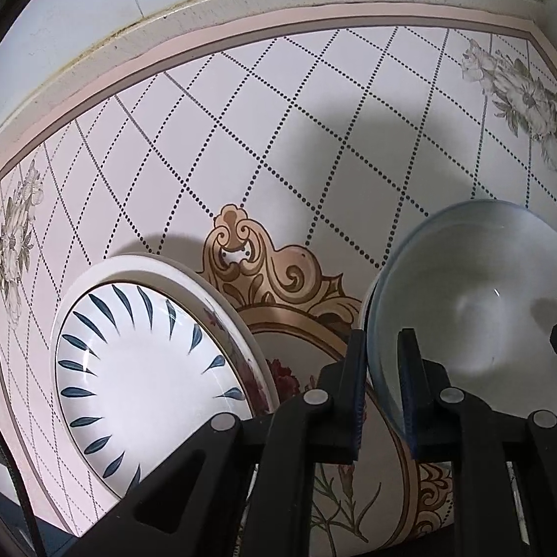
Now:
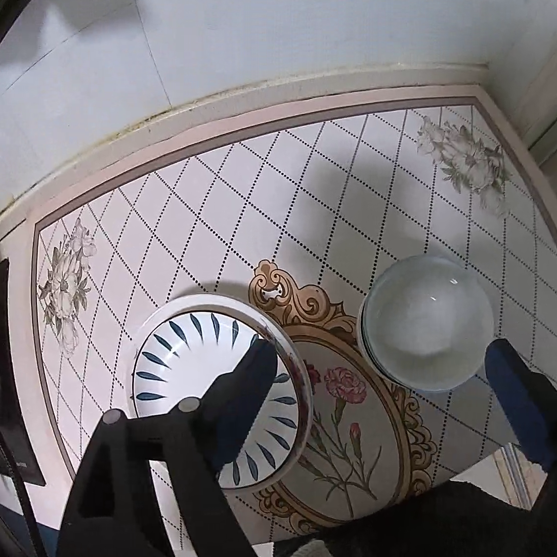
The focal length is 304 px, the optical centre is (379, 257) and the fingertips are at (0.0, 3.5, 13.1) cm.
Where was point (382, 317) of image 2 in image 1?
[404, 305]
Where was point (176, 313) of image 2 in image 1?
[98, 283]
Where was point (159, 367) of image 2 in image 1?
[85, 355]
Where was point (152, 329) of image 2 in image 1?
[72, 303]
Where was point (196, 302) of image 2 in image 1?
[124, 267]
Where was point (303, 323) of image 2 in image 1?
[278, 305]
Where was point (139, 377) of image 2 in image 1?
[62, 367]
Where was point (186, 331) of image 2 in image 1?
[113, 309]
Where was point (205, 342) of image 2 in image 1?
[137, 327]
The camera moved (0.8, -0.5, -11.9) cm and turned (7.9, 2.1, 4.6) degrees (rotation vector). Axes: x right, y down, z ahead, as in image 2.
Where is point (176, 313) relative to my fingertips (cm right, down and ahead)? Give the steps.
In image 1: (98, 283)
Lens distortion: too large to triangulate
Depth ≈ 24.4 cm
Right of the camera ≈ -19.8 cm
Down from the camera ≈ 5.4 cm
Offset = (right, down, depth) - fingertips = (-19.8, 5.4, 24.4) - (0.0, 3.5, 13.1) = (-19.8, 1.9, 11.3) cm
Would closing now pinch that exact spot? no
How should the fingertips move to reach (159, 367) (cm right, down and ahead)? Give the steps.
In image 1: (85, 355)
Lens distortion: too large to triangulate
Depth ≈ 23.4 cm
Right of the camera ≈ -22.4 cm
Down from the camera ≈ 11.2 cm
Offset = (right, down, depth) - fingertips = (-22.4, 11.2, 23.4) - (0.0, 3.5, 13.1) = (-22.4, 7.7, 10.3) cm
Would closing now pinch that exact spot? no
